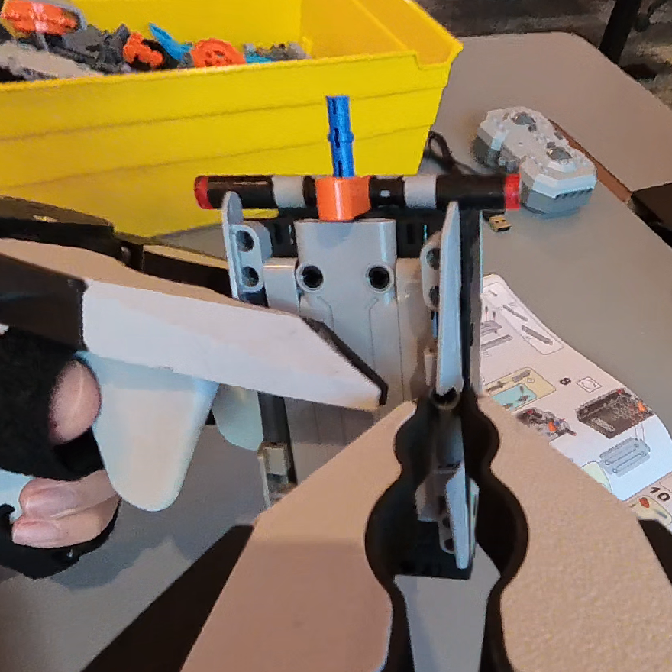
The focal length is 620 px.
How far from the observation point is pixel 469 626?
25.5 centimetres

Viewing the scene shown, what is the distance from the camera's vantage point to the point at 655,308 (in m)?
0.42

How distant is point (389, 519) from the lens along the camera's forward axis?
9.6 centimetres

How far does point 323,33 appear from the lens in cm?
56.2

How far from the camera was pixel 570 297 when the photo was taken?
16.68 inches

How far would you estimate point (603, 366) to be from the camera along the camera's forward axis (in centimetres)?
37.7

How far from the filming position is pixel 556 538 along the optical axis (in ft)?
0.27
